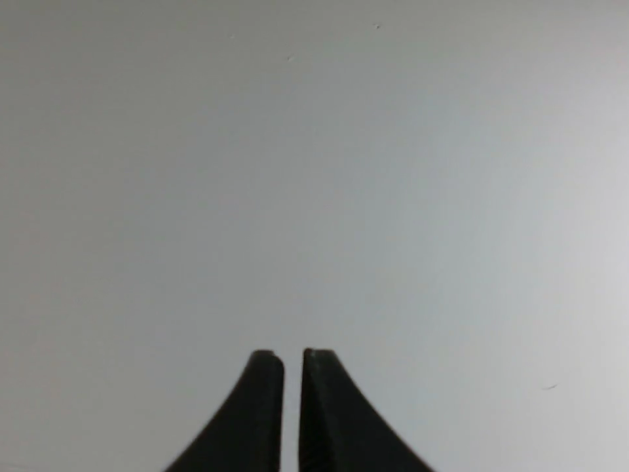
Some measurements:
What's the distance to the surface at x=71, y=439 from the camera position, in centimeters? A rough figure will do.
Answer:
34 centimeters
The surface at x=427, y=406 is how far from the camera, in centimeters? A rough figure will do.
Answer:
36 centimeters
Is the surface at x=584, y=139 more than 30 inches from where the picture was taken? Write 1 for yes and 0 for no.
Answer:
0
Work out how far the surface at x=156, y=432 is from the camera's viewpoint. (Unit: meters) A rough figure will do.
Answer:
0.34 meters
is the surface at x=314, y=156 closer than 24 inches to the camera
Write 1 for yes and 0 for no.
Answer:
1
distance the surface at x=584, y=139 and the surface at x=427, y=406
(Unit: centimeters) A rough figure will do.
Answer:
20 centimeters
